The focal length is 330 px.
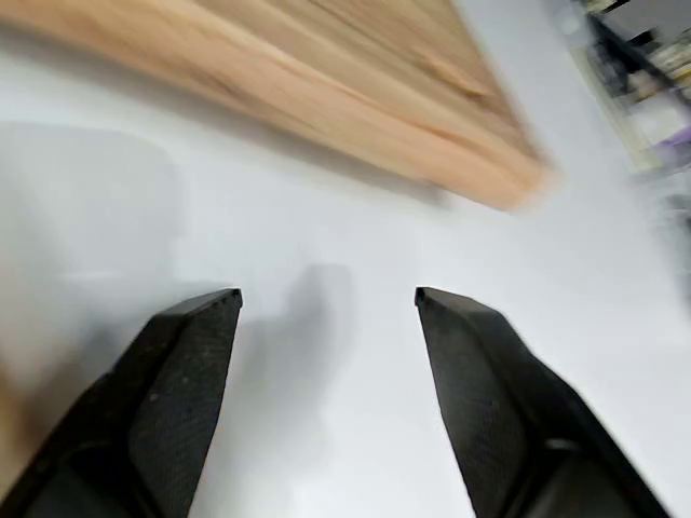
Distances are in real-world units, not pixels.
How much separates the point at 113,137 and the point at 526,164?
16.1 centimetres

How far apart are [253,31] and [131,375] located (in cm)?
8.8

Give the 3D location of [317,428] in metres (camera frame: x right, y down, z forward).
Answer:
(-0.008, 0.050, 0.109)

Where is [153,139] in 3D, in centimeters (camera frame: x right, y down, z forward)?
(-5.9, -4.3, 10.3)

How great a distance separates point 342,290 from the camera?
0.427ft

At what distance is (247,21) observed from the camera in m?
0.087

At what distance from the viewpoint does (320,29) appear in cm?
10.8

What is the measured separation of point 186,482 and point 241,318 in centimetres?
4.8

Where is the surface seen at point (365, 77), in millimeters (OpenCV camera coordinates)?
(8, -67, 110)

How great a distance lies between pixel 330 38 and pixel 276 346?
0.105 metres

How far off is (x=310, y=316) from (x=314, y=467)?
0.049 m

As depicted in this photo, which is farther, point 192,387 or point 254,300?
point 254,300

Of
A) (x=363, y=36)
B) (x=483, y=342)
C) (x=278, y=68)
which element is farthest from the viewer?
(x=363, y=36)

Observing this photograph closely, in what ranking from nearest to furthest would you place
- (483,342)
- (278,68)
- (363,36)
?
(483,342) < (278,68) < (363,36)

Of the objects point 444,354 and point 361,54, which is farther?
point 361,54

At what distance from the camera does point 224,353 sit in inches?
3.36

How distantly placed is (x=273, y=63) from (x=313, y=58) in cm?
1.4

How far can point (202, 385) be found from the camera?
0.246 feet

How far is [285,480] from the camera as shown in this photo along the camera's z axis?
9.8cm

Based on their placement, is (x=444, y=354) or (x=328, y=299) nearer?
(x=444, y=354)

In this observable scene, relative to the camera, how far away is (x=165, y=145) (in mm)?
105

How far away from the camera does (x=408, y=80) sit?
5.00 inches

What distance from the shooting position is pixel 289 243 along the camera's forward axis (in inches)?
4.91
